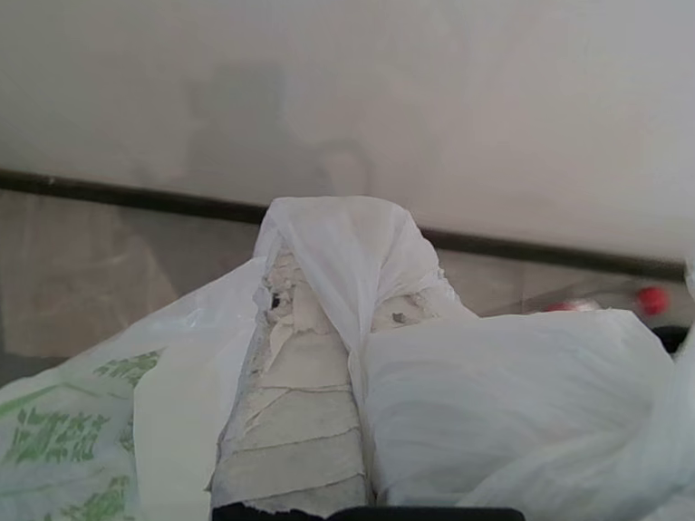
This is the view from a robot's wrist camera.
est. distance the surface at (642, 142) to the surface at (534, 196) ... 13 centimetres.
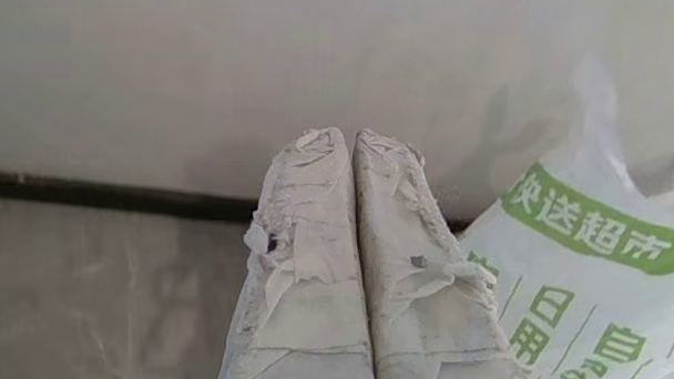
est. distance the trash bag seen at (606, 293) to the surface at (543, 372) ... 7 centimetres.
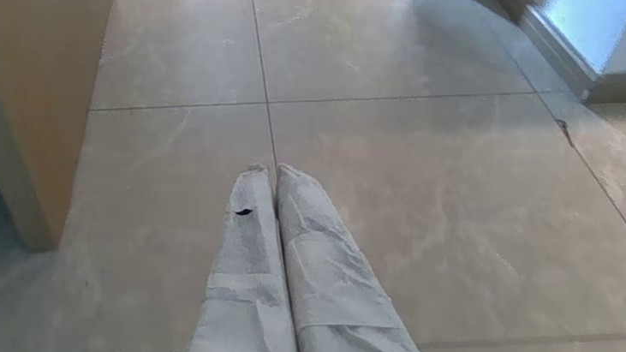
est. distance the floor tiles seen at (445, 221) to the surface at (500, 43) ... 66 centimetres.
